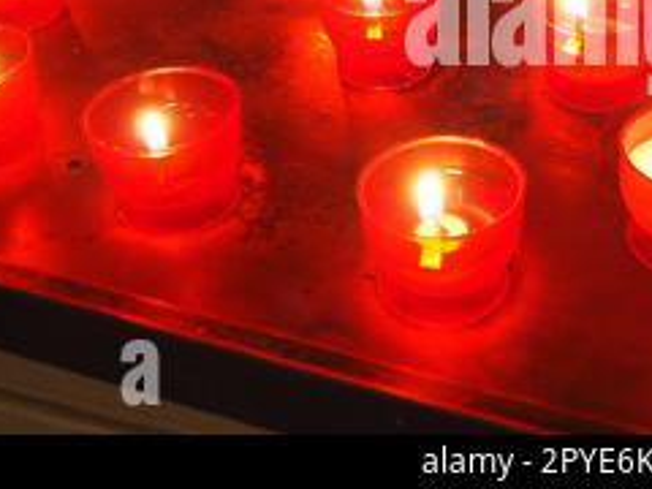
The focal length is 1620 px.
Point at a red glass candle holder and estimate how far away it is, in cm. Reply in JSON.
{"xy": [444, 226], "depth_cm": 56.1}
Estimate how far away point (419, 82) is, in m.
0.66
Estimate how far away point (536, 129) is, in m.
0.64
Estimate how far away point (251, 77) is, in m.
0.66
